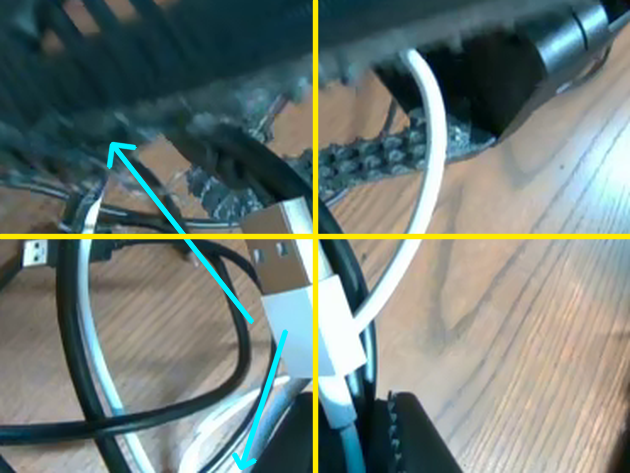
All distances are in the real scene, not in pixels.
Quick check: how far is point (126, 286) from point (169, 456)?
8 centimetres
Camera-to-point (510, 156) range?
40 centimetres
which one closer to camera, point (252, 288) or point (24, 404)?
point (24, 404)
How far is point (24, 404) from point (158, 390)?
6 centimetres
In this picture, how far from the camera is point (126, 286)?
28 centimetres
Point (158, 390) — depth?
27 centimetres
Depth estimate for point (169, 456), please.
26 centimetres
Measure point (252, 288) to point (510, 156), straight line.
22 centimetres
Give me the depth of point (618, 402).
38 centimetres
